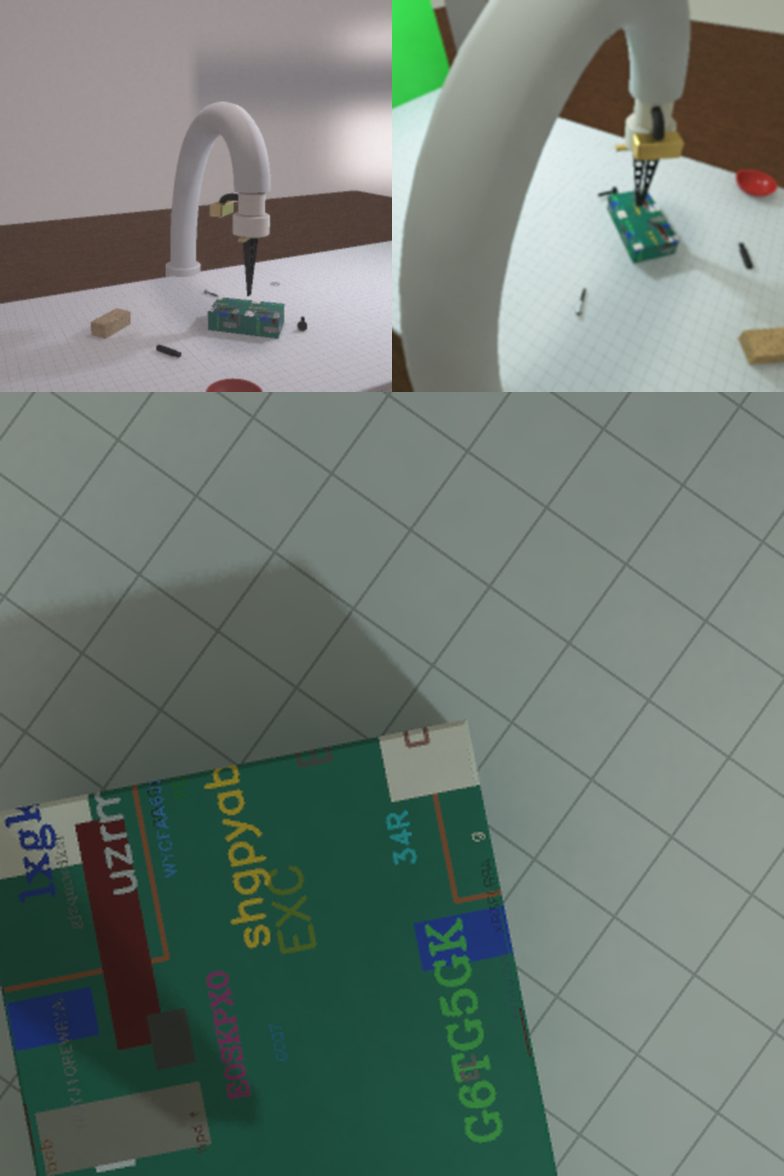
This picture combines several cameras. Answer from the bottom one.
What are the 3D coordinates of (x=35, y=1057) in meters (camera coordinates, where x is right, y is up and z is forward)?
(-0.054, -0.041, 0.170)

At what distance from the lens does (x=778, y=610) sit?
20.7 centimetres

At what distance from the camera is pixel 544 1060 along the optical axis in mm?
207

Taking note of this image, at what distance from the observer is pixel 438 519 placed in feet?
0.683

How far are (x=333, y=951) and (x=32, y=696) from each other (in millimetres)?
82

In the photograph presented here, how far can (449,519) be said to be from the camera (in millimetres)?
208

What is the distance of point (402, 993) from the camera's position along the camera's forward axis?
6.65 inches

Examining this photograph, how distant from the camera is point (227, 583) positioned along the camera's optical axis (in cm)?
20.9

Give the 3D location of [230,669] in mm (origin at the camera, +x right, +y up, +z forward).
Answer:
(-30, 21, 209)

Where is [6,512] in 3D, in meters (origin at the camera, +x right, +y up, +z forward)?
(-0.072, 0.051, 0.210)

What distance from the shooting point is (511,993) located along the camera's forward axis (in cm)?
16.9

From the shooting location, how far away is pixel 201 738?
0.209 meters

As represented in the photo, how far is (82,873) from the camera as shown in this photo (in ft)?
0.558
